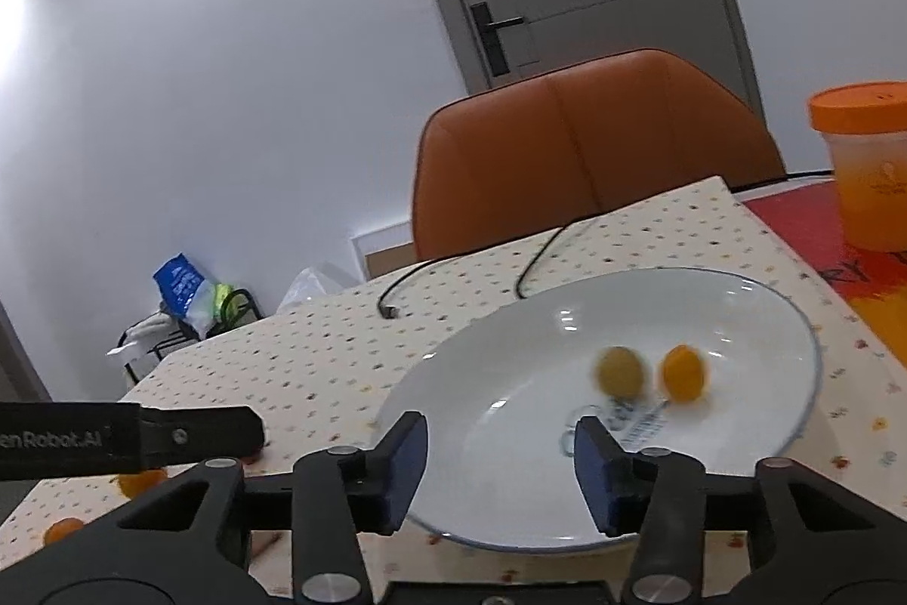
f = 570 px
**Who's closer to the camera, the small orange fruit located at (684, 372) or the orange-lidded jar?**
The small orange fruit

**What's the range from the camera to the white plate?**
0.310m

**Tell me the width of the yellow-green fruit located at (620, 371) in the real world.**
0.027m

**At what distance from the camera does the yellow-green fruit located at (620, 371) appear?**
0.271m

